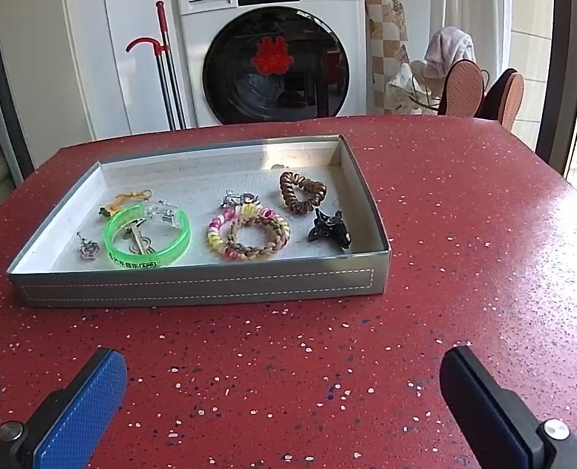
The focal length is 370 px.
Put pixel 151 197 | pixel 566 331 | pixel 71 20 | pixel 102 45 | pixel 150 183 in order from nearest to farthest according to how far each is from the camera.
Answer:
pixel 566 331 < pixel 151 197 < pixel 150 183 < pixel 71 20 < pixel 102 45

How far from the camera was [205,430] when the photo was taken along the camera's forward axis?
0.565ft

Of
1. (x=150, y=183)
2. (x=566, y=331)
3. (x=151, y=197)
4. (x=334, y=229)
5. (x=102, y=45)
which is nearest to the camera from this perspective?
(x=566, y=331)

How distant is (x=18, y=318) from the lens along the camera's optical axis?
24.1 centimetres

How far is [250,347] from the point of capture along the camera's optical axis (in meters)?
0.217

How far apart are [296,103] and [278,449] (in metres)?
1.202

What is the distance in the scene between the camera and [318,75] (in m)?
1.173

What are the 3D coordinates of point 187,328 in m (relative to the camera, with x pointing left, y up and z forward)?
(0.066, -0.061, 0.232)

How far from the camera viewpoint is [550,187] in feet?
1.150

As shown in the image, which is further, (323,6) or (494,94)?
(323,6)

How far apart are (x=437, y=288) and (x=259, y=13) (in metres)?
1.108

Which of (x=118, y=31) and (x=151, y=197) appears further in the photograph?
(x=118, y=31)

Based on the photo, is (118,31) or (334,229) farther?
(118,31)

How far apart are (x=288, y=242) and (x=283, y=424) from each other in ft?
0.489

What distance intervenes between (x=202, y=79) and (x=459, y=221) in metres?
1.095

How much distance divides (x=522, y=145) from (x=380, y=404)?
0.448m

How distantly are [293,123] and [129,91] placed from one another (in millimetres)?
933

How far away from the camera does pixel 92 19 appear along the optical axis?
912 millimetres

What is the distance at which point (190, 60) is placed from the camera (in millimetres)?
1129

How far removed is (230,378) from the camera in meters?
0.199

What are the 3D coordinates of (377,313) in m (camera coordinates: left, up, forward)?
(-0.057, -0.051, 0.233)

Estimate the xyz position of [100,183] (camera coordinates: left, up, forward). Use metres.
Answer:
(0.222, 0.062, 0.400)

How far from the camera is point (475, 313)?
0.734 ft
